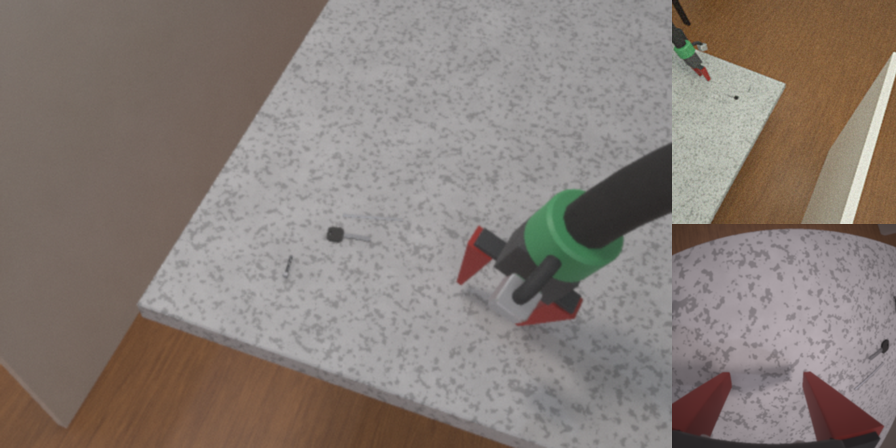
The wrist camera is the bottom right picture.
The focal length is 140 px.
Give the distance from the end effector fingertips to the driver bit. Roughly is fine. Tell me briefly.
The fingertips are 6 inches from the driver bit.
The key, left of the hand or right of it? Tell me briefly.
The answer is right.
Depth reading at the key? Roughly is fine. Tell me briefly.
The key sits about 7 inches away.
